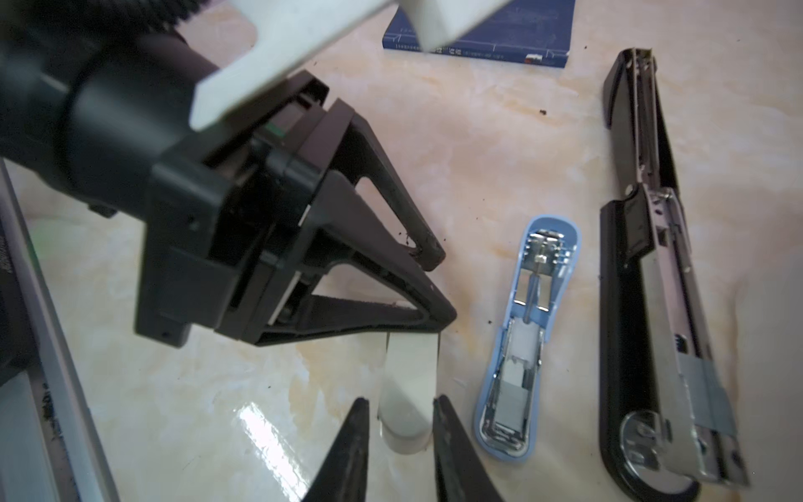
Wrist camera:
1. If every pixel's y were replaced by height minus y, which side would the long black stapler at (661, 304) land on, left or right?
Right
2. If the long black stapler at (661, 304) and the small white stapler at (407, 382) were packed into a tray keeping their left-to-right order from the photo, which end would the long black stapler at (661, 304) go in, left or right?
Right
